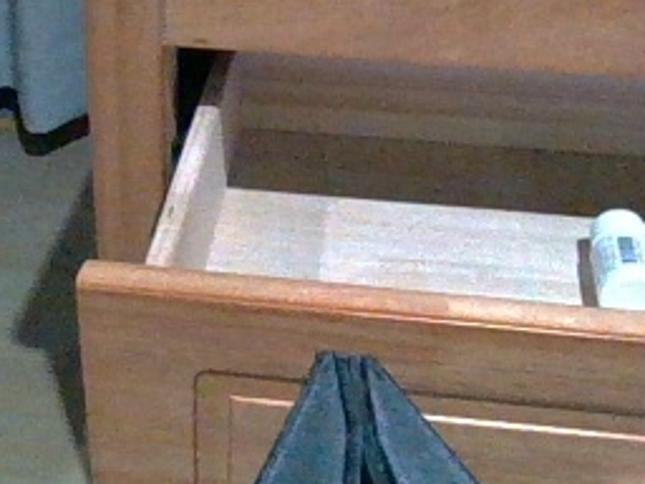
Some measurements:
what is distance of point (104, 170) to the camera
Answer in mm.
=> Roughly 475 mm from the viewpoint.
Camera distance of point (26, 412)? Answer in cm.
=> It's 78.1 cm away.
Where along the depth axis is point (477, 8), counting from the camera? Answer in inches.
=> Maybe 16.4 in.
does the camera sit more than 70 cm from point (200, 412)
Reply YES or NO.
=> NO.
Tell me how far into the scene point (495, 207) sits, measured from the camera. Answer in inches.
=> Maybe 21.2 in.
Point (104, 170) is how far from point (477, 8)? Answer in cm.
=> They're about 18.9 cm apart.
